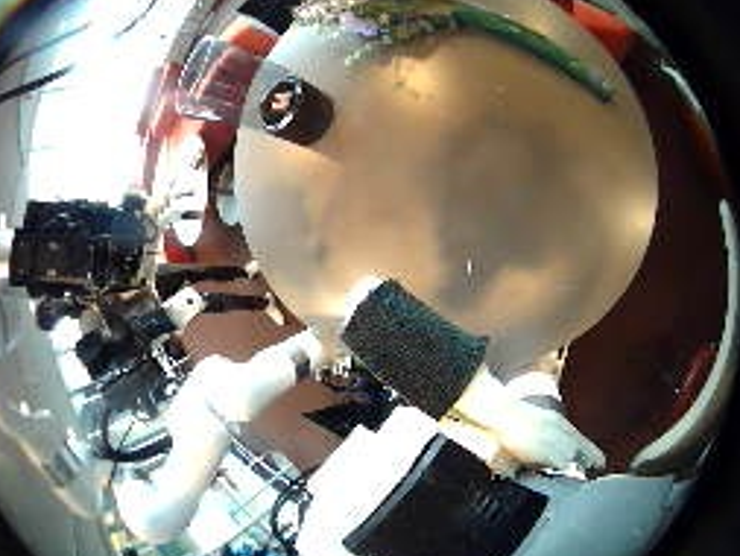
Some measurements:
the pale round table at (463, 191) depth: 11.6 inches
farther from lens, the spot at (165, 282) or the small dark vase at (296, 109): the spot at (165, 282)
the spot at (355, 215) depth: 14.9 inches
farther target (the spot at (270, 209), the spot at (463, 203)): the spot at (270, 209)
more distant: the spot at (261, 337) or the spot at (358, 177): the spot at (261, 337)
Euclidean the small dark vase at (296, 109)–the spot at (270, 209): 9.5 inches
measured depth of the spot at (352, 89): 13.1 inches
